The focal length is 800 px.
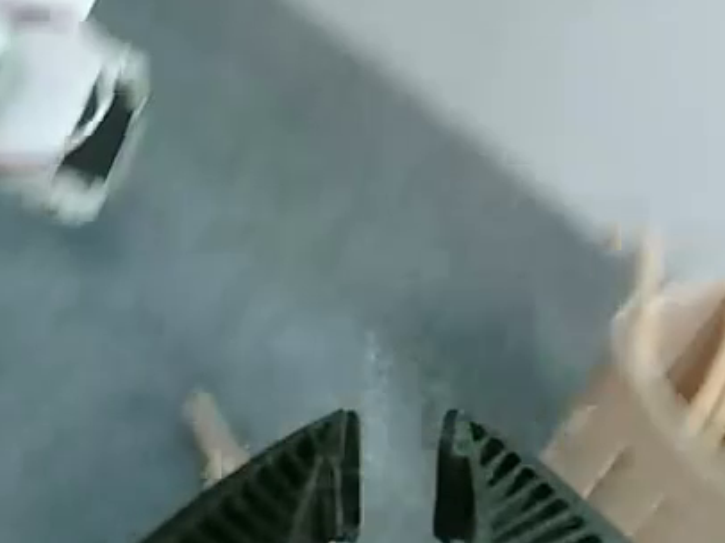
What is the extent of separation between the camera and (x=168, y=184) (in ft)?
1.429

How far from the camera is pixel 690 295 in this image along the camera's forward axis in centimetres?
21.7

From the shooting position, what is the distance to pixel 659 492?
7.49 inches

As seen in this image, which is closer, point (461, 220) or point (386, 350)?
point (386, 350)

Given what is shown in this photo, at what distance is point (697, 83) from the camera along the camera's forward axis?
441 millimetres

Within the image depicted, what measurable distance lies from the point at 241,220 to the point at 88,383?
13.3 centimetres

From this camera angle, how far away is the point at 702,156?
0.452m

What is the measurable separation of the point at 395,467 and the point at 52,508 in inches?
5.16

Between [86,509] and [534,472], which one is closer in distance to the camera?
[534,472]

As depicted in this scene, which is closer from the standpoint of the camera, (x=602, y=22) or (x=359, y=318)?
(x=359, y=318)

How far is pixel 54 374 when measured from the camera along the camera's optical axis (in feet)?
1.074

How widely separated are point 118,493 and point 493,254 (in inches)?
10.11

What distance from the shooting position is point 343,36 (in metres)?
0.624

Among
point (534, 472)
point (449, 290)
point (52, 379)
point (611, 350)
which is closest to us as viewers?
point (534, 472)

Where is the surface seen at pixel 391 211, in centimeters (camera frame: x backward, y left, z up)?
(-47.5, -1.7, 3.5)

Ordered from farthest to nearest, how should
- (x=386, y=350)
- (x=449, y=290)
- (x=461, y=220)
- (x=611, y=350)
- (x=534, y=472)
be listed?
(x=461, y=220)
(x=449, y=290)
(x=386, y=350)
(x=611, y=350)
(x=534, y=472)

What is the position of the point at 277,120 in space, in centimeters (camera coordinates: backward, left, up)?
(-51.4, 5.3, 9.5)

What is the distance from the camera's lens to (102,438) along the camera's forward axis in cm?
31.1

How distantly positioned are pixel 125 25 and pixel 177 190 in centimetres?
17.1

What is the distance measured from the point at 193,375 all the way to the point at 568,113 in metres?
0.296

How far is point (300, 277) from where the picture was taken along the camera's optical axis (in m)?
0.410

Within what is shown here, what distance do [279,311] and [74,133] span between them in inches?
7.55

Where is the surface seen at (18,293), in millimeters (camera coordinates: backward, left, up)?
(-353, 145, -10)
